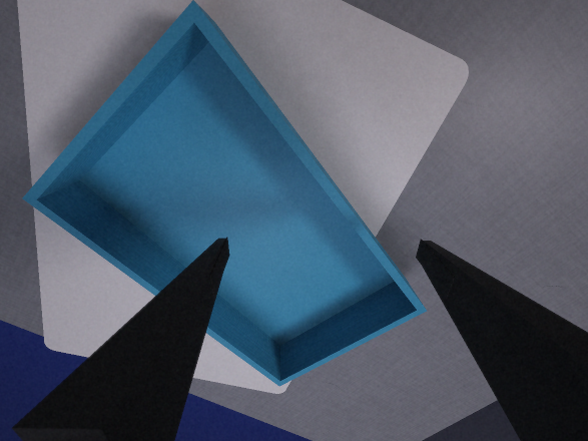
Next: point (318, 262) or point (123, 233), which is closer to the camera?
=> point (123, 233)
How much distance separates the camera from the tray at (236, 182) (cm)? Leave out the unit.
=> 17.5
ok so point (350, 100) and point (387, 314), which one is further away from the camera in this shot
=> point (387, 314)
